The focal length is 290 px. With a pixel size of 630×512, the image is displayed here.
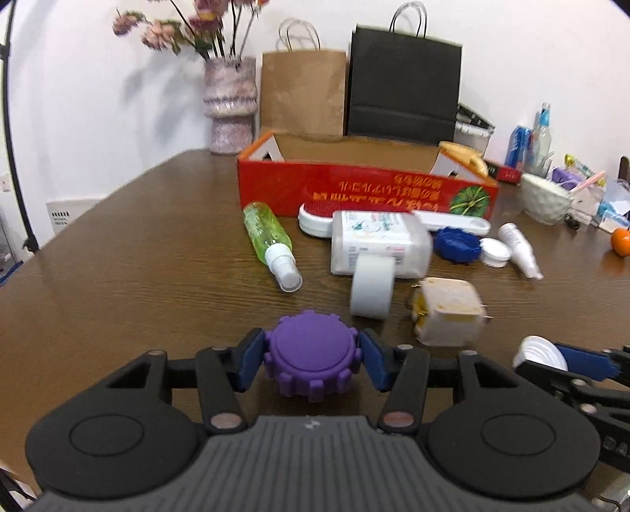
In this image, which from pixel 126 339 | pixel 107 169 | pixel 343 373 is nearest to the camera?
pixel 343 373

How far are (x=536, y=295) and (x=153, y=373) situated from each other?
32.3 centimetres

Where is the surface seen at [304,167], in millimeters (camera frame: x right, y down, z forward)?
(-11, -101, 300)

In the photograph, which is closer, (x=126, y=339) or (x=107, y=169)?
(x=126, y=339)

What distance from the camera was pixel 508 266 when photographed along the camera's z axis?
0.282m

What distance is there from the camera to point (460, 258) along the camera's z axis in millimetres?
274

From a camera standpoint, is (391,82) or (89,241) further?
(391,82)

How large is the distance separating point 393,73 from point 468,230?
43.0 cm

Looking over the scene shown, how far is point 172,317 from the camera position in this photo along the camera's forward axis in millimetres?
198

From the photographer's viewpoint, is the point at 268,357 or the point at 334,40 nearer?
the point at 268,357

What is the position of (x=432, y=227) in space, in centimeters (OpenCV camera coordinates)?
(13.2, -3.9, 30.9)

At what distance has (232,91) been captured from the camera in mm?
553

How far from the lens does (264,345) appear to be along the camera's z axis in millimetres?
137

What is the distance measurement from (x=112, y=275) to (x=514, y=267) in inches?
16.71

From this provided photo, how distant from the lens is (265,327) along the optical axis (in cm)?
19.8

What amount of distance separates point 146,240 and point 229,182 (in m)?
0.210

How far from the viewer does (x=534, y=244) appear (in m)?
0.338

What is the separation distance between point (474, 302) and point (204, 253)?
0.238m

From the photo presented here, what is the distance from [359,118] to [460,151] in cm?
23.0

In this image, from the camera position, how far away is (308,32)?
0.562 meters

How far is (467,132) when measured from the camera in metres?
0.576

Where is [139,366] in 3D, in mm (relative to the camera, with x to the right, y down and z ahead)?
(-59, 35, 82)

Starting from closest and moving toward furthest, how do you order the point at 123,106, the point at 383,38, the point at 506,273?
the point at 506,273
the point at 383,38
the point at 123,106
